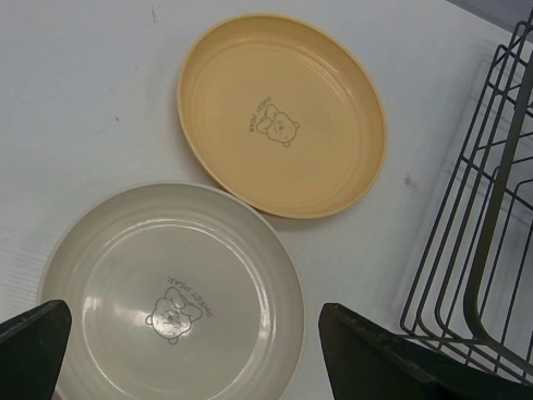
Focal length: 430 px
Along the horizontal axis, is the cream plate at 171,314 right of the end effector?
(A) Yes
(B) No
B
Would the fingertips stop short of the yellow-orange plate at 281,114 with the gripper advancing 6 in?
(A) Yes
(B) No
A
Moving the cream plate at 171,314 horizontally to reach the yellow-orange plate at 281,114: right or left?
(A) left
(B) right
B
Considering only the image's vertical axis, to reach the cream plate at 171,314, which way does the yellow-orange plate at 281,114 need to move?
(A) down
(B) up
A
